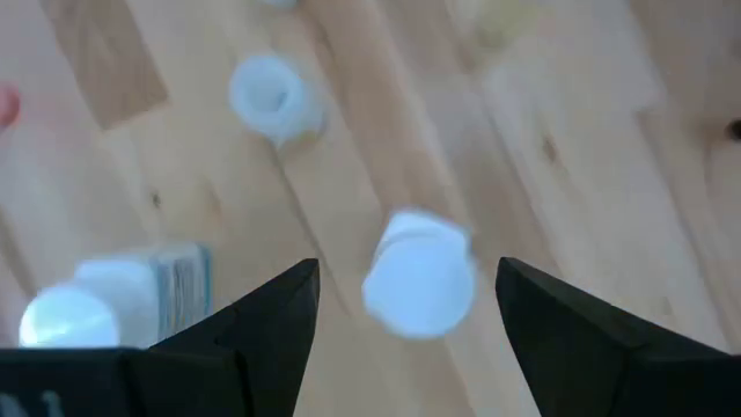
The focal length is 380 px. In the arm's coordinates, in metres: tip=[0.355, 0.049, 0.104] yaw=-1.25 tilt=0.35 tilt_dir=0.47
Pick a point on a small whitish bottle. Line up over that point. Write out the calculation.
Small whitish bottle: at (419, 287)
Spot straight below the gripper: (408, 260)
Error right in the picture ≈ 0.004 m
Error up in the picture ≈ -0.010 m
Picture right, in the arm's axes = (cos(yaw), sin(yaw)) = (cos(-1.25), sin(-1.25)) = (0.315, -0.949)
Picture up, in the arm's axes = (-sin(yaw), cos(yaw)) = (0.949, 0.315)
Move = error right · picture right + error up · picture up = 0.004 · (0.315, -0.949) + (-0.010) · (0.949, 0.315) = (-0.008, -0.007) m
Target = tip + move = (0.355, 0.049) + (-0.008, -0.007) = (0.347, 0.042) m
Distance to move = √((-0.008)² + (-0.007)²) = 0.011 m
Lined up before moving (within 0.02 m)? 0.011 < 0.02, so yes
